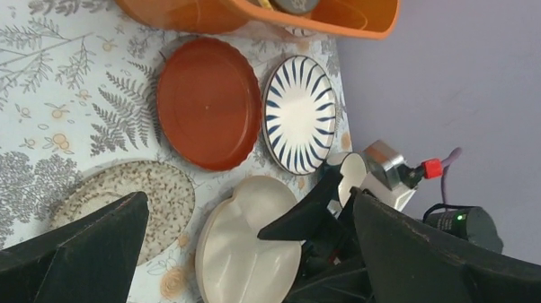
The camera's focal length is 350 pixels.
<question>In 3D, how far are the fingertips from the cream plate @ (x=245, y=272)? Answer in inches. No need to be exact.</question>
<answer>Around 15 in</answer>
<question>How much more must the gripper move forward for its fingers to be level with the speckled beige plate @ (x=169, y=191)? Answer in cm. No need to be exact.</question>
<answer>Around 16 cm</answer>
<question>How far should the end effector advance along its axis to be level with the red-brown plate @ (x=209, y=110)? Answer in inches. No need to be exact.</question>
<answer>Around 11 in</answer>
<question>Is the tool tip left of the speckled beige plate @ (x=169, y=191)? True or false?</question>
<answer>False</answer>
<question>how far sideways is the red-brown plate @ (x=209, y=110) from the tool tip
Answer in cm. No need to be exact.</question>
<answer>6 cm left</answer>
